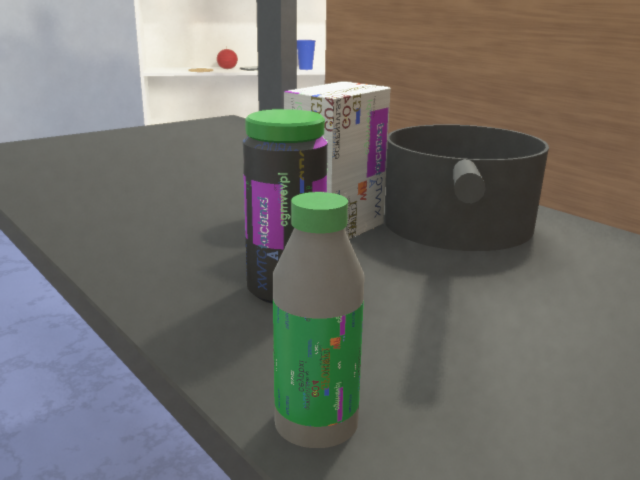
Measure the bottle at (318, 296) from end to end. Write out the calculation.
True size ≈ 14.6 cm
Endpoints: (318, 192), (318, 447)
Size in the image = 447 − 192 = 255 px
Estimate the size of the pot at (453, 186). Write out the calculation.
True size ≈ 15.9 cm
Endpoints: (386, 181), (540, 194)
Size in the image = √((540 − 386)² + (194 − 181)²) = 155 px
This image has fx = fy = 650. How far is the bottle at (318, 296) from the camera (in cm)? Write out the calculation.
Depth = focal length × true size / size in the image = 650 × 14.6 / 255 = 37.2 cm
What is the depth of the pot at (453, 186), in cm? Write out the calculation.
Depth = focal length × true size / size in the image = 650 × 15.9 / 155 = 66.7 cm
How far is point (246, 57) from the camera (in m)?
2.506
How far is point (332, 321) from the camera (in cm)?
34.4
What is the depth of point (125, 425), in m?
1.468
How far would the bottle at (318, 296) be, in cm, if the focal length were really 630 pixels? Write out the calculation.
Depth = focal length × true size / size in the image = 630 × 14.6 / 255 = 36.1 cm
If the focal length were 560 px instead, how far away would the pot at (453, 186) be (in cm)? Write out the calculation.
Depth = focal length × true size / size in the image = 560 × 15.9 / 155 = 57.4 cm
